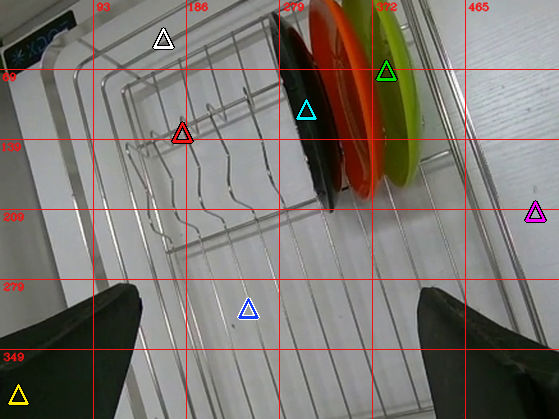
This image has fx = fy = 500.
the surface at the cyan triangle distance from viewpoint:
31.1 centimetres
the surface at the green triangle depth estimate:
30.3 centimetres
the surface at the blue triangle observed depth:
47.8 centimetres
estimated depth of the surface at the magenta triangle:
38.8 centimetres
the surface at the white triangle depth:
51.9 centimetres
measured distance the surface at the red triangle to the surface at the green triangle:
26.1 centimetres
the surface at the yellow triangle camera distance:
8.7 centimetres
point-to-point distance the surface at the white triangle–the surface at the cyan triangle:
27.0 centimetres
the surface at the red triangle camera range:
50.9 centimetres
